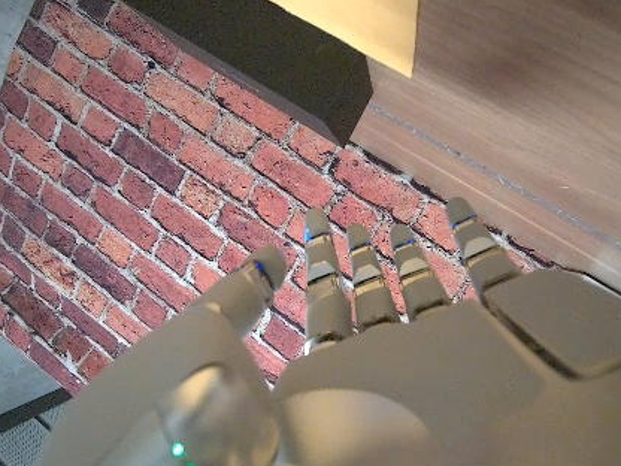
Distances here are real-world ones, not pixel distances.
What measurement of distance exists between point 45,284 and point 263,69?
34.79 inches

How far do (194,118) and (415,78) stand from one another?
59.5cm

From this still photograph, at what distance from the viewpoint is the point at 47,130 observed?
0.843 m

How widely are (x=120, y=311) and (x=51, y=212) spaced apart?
0.919 feet

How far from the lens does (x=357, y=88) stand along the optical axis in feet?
0.894

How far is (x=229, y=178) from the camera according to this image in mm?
703

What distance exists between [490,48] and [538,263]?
50.2 centimetres

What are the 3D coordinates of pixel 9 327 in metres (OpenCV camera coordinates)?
(-0.764, 0.226, 0.898)

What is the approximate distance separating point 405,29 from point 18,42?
1050mm

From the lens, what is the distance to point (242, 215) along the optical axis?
0.696 metres

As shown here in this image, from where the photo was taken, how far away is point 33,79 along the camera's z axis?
2.796ft

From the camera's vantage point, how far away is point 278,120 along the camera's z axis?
0.670 meters

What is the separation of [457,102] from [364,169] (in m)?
0.395

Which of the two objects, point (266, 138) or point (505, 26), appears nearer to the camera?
point (505, 26)

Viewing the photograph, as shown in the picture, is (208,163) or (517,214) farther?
(208,163)

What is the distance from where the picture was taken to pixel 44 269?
2.814 feet

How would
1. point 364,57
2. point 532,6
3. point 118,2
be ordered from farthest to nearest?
point 118,2, point 364,57, point 532,6

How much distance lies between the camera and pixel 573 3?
0.362ft

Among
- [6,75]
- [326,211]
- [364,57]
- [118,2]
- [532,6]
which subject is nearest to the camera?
[532,6]

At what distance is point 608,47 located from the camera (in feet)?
0.381

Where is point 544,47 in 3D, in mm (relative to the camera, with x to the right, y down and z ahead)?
(98, -71, 135)

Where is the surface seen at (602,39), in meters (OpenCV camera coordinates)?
(0.105, -0.064, 0.115)

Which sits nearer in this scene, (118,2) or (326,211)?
(326,211)
